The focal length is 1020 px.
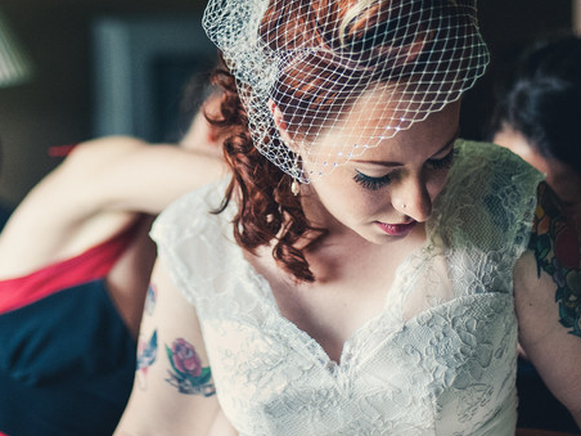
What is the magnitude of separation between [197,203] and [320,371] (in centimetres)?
30

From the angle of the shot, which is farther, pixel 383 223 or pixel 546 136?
pixel 546 136

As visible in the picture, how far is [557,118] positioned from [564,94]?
5cm

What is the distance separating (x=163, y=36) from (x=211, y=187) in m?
1.95

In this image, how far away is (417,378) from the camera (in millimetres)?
1230

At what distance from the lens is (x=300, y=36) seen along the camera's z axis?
1.13 m

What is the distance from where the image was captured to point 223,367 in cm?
130

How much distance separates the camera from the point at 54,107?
343cm

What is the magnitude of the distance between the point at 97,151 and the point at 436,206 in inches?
33.1

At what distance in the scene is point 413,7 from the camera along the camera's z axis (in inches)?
42.2

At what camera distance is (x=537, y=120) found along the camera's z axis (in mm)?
1633

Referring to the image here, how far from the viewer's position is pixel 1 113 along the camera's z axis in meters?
3.36

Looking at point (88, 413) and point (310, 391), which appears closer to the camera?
point (310, 391)

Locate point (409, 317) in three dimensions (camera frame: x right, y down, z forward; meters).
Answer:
(0.14, 0.12, 1.25)

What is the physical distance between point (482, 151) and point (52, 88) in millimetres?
2334

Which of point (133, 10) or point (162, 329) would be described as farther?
point (133, 10)

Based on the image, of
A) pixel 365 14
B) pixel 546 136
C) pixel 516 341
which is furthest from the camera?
pixel 546 136

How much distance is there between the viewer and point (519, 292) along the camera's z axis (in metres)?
1.27

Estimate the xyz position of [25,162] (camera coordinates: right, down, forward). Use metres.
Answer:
(-0.89, -0.19, 3.43)

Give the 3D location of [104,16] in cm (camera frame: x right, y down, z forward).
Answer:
(-62, -68, 342)

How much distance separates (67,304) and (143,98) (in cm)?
145

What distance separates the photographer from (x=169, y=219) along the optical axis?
4.49ft

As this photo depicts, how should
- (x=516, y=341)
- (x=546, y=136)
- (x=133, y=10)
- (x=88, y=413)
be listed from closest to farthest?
(x=516, y=341)
(x=546, y=136)
(x=88, y=413)
(x=133, y=10)
